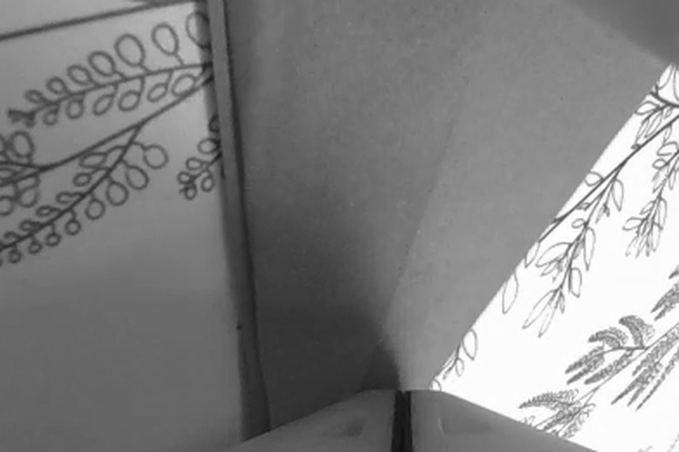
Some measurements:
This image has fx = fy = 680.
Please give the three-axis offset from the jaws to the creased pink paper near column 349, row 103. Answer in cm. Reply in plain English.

Approximately 0.6 centimetres to the left, 4.7 centimetres up and 0.2 centimetres back.

